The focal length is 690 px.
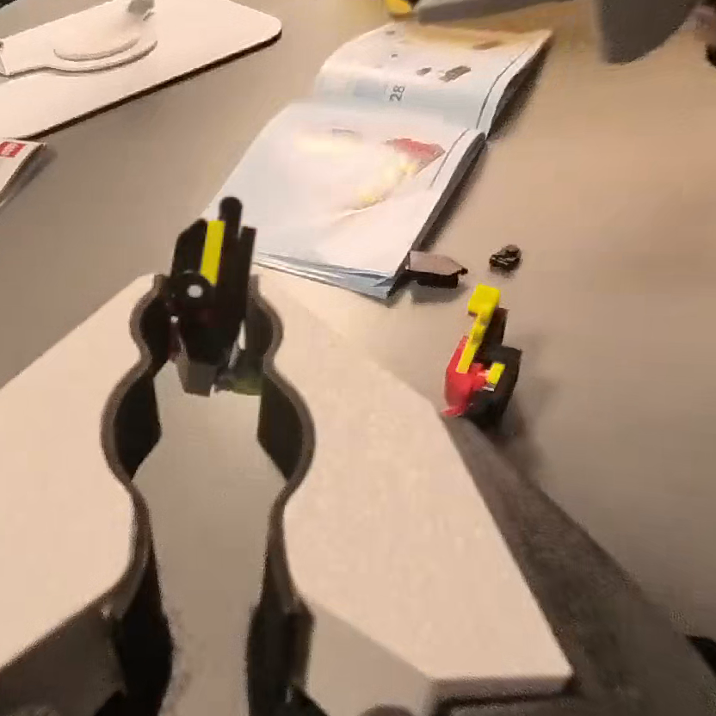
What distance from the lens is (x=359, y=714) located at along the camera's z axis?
72 mm

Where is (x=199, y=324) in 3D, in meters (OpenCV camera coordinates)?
(-0.031, -0.006, 0.125)

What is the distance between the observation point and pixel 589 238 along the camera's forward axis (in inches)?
12.62

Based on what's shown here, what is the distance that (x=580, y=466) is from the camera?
238 millimetres

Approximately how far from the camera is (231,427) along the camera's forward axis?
0.790ft

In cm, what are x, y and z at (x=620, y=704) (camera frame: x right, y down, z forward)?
(2.2, 3.1, 6.9)

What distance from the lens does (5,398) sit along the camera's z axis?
0.296 ft

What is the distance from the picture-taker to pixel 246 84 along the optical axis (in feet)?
1.412

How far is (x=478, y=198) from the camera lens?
0.342 m

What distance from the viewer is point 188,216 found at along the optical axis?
1.084 feet

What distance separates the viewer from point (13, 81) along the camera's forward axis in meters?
0.433
